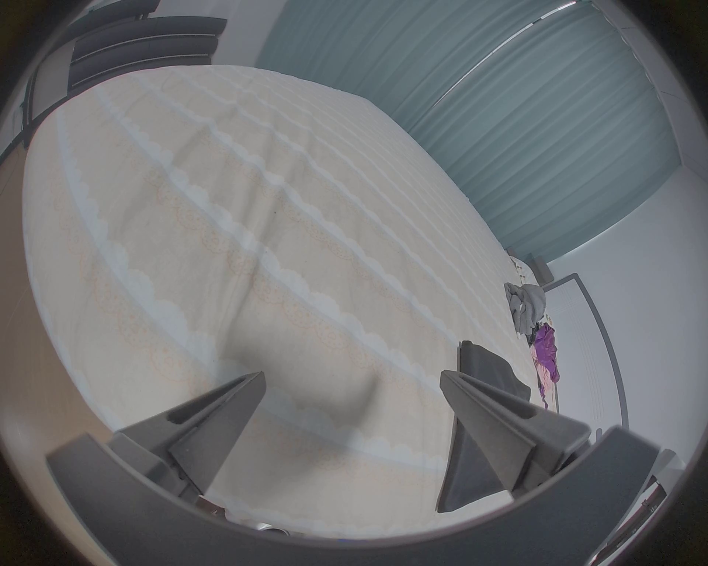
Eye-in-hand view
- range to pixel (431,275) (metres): 0.27
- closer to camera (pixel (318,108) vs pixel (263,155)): pixel (263,155)
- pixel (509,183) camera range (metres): 1.12
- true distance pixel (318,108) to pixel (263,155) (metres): 0.31
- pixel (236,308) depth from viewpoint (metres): 0.11
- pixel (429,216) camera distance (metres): 0.38
